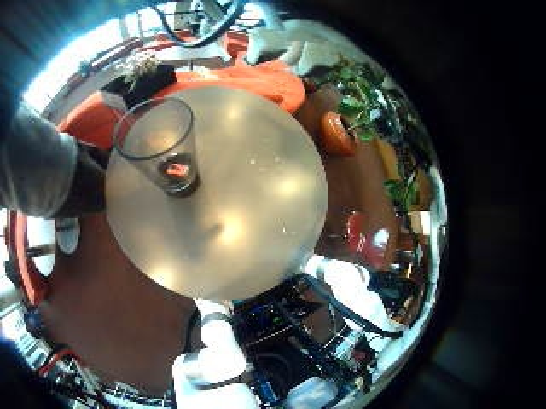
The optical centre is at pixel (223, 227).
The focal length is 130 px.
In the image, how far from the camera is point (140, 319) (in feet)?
3.45

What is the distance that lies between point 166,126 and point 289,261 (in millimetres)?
530

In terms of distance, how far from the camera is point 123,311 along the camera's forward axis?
1023mm

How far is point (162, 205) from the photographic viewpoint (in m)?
0.37

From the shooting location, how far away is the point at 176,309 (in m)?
1.11

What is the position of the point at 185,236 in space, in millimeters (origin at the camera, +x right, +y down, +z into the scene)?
(-111, 28, 383)

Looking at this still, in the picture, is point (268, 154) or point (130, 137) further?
point (268, 154)

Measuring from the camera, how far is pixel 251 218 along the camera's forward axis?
41.5 cm

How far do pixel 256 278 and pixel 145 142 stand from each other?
472mm

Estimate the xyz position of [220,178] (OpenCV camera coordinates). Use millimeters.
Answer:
(-2, -159, 398)

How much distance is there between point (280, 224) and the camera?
1.418 ft

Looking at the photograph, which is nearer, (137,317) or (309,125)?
(137,317)

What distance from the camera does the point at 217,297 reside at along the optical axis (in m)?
0.40

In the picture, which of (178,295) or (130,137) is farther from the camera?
(178,295)

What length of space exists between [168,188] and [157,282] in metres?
0.30

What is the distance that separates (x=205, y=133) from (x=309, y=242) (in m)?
0.58

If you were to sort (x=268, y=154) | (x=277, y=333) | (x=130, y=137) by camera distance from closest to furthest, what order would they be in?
(x=130, y=137), (x=277, y=333), (x=268, y=154)

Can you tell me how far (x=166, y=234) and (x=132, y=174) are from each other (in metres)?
0.23

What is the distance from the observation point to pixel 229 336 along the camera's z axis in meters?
0.27

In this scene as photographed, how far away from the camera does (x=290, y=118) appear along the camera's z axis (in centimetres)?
43.7

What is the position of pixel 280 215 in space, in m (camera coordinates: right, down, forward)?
(0.213, -0.041, 0.432)

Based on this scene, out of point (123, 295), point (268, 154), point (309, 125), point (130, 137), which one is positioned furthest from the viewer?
point (309, 125)

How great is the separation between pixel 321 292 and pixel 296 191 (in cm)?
36.5
